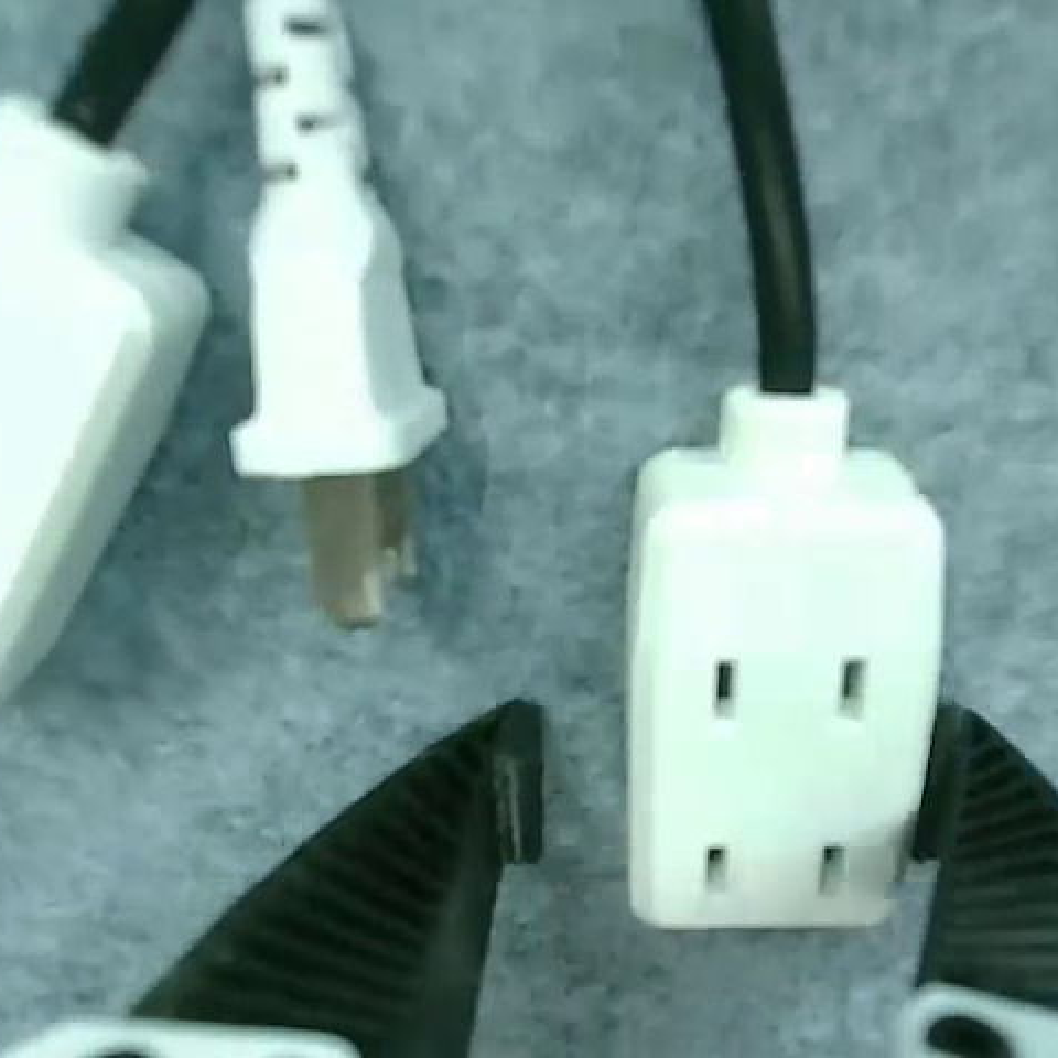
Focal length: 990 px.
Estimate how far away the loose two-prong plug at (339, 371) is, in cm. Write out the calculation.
Real span ≈ 5.2 cm
Edges: (331, 615), (351, 51)
Span in the image = sqrt((351 - 331)^2 + (615 - 51)^2) = 564 px
Depth = focal length * real span / span in the image = 990 * 5.2 / 564 = 9.1 cm
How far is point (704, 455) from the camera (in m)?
0.10
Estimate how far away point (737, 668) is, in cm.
9.4
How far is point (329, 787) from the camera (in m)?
0.13
